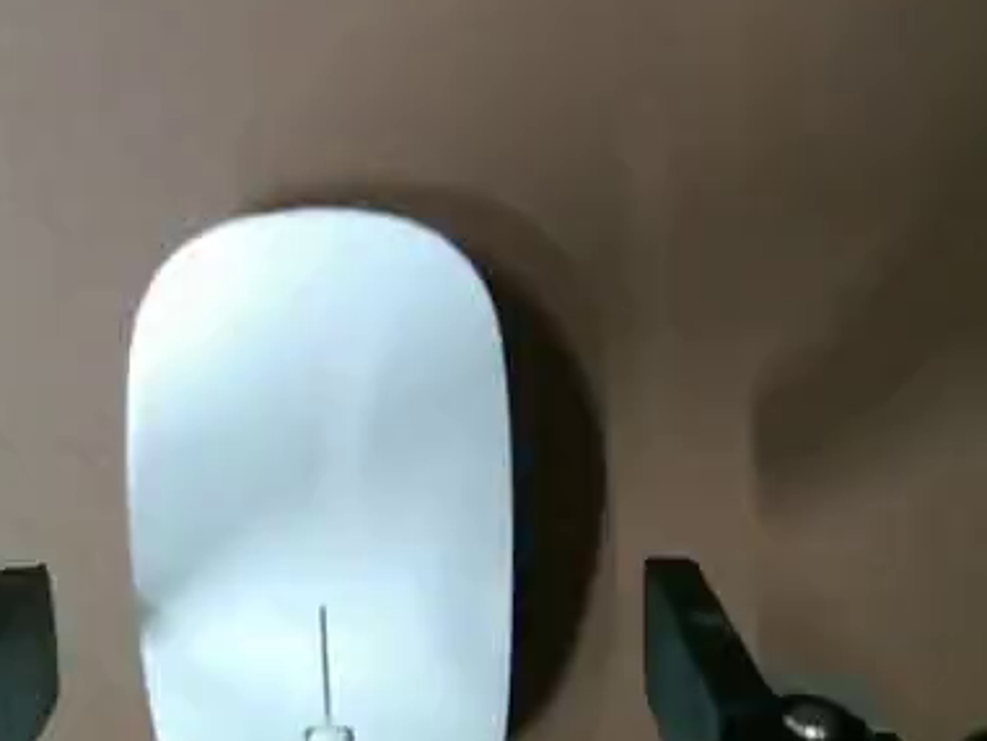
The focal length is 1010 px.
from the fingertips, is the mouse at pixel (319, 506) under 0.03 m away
Yes

